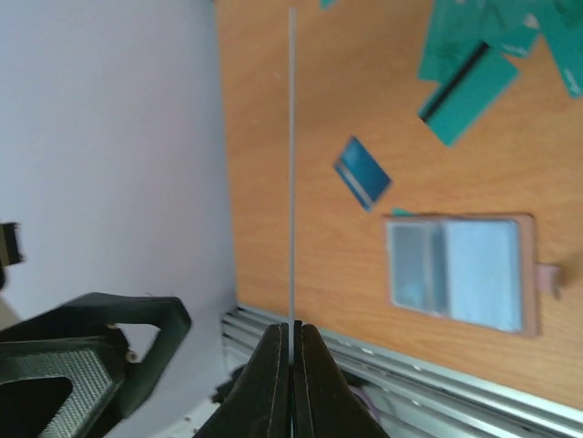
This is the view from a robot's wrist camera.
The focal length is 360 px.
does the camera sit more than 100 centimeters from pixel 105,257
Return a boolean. false
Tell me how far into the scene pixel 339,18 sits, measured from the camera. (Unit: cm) 45 centimeters
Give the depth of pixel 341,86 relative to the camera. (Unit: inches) 18 inches
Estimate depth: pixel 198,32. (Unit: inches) 31 inches
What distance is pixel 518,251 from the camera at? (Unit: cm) 30 centimeters
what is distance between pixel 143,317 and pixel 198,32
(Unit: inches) 31 inches
